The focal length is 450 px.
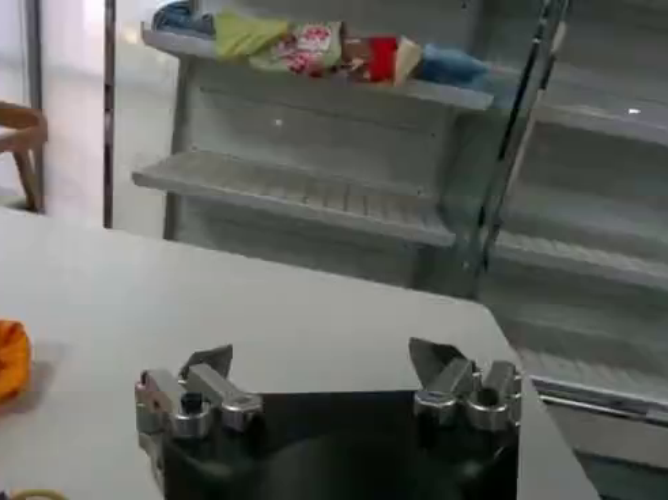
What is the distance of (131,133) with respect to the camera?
1.19m

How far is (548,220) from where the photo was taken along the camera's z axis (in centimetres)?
147.6

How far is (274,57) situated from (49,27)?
1.16 metres

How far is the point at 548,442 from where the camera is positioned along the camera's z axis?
1.406 ft

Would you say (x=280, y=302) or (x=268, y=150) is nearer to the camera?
(x=280, y=302)

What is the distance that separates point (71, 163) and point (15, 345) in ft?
5.78

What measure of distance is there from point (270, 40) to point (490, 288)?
1.03 meters

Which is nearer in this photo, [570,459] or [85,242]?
[570,459]

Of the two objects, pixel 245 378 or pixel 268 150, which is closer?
pixel 245 378

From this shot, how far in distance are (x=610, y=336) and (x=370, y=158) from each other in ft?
3.43

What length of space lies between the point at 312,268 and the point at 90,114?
1.09 m

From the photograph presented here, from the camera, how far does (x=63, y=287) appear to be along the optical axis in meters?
0.50

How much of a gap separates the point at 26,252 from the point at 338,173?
3.617 feet

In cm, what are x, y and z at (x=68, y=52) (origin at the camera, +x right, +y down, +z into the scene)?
(-102.4, -76.3, 169.3)

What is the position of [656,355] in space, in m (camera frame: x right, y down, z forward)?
(1.099, 0.360, 1.566)

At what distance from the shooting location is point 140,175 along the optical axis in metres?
1.22

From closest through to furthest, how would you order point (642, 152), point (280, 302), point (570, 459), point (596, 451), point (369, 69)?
point (570, 459)
point (280, 302)
point (369, 69)
point (596, 451)
point (642, 152)

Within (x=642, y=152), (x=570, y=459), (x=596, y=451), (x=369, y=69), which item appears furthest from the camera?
(x=642, y=152)

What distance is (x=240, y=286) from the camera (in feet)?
1.92

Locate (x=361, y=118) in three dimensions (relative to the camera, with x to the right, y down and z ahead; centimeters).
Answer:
(8.7, -42.6, 148.0)

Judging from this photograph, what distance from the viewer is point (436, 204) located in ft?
4.94

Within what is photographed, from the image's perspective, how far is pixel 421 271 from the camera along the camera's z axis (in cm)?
159.3

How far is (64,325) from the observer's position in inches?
17.13
